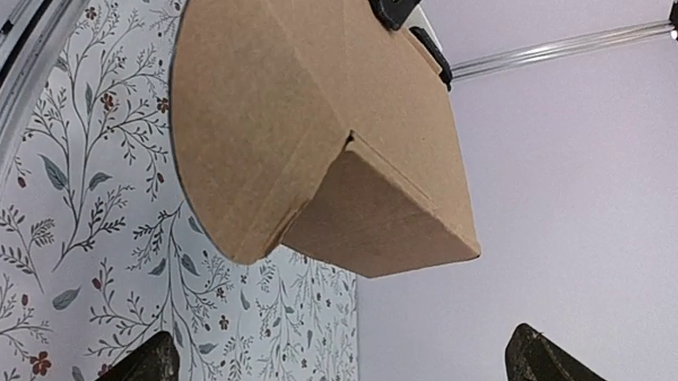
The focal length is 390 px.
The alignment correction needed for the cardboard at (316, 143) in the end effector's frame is 6 mm left and 53 mm up.
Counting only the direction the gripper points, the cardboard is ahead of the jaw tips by 18 mm.
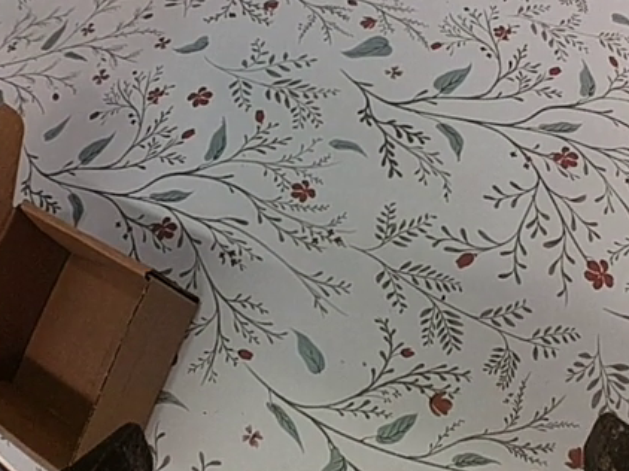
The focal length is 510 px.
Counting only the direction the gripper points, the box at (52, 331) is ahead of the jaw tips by 145 mm.
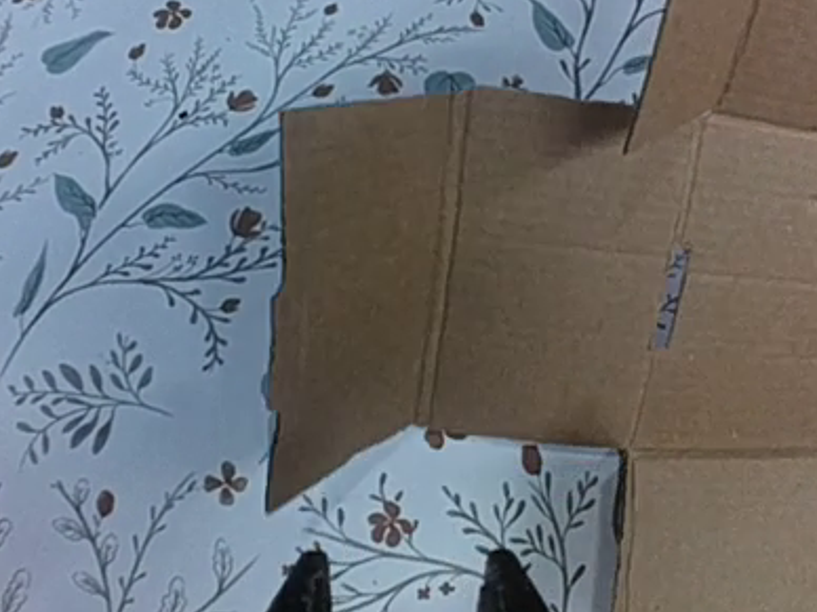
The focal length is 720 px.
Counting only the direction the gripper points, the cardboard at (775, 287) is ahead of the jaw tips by 93 mm.
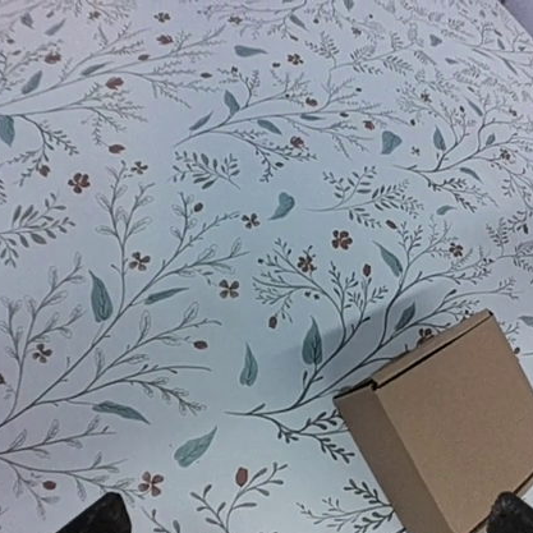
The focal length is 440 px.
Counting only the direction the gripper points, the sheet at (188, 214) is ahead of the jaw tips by 228 mm.
